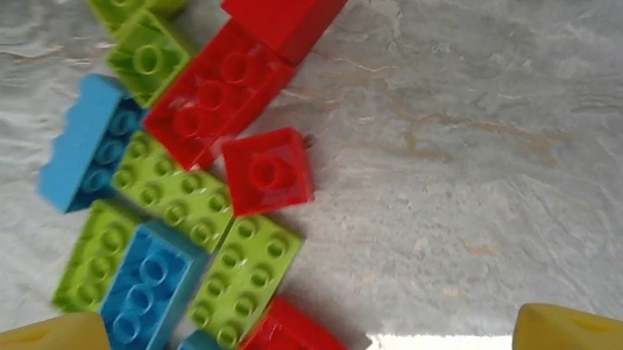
(1) If you crop this photo from the top edge downward, is the lime brick located at (x=259, y=250) the last of the two to be cut away, compared with the blue brick located at (x=103, y=118)?
Solution: yes
(2) With the origin at the lime brick located at (x=259, y=250) and x increasing to the left in the image, is the blue brick located at (x=103, y=118)'s x coordinate positive or negative?
Solution: positive
(3) Counting pixel columns from the left edge, does the blue brick located at (x=103, y=118) sit in a lower-numbered column than the lime brick located at (x=259, y=250)?
Solution: yes
